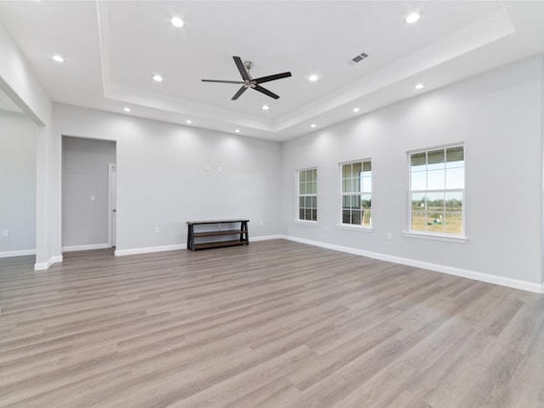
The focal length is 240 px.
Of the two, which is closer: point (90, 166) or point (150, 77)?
point (150, 77)

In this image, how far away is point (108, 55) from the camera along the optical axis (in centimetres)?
368

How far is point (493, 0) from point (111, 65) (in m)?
5.20

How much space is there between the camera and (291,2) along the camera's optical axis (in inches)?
104

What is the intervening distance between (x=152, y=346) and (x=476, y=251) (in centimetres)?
433

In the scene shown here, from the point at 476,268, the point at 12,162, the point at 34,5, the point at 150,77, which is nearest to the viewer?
the point at 34,5

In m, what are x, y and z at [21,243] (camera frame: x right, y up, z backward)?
(-5.29, -0.83, -5.18)

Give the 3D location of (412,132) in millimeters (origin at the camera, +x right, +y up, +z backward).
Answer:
(2562, 1303, -4327)

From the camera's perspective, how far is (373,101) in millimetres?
4535

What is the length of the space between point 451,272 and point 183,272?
4316 mm

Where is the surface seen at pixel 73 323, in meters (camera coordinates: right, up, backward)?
(-1.89, -1.14, -2.33)

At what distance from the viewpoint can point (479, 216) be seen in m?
3.52

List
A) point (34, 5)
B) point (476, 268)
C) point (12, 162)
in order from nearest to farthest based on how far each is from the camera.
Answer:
1. point (34, 5)
2. point (476, 268)
3. point (12, 162)

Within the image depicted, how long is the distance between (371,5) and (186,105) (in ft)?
13.2

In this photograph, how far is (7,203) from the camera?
5.07 metres

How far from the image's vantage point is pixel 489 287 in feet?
10.5

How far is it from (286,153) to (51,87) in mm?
5407

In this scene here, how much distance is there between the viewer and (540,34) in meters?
2.71

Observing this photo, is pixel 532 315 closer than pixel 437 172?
Yes

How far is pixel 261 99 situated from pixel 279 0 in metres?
2.60

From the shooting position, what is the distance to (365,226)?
522 centimetres

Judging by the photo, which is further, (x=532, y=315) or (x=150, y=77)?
(x=150, y=77)

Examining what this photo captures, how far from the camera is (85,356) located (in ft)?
5.95
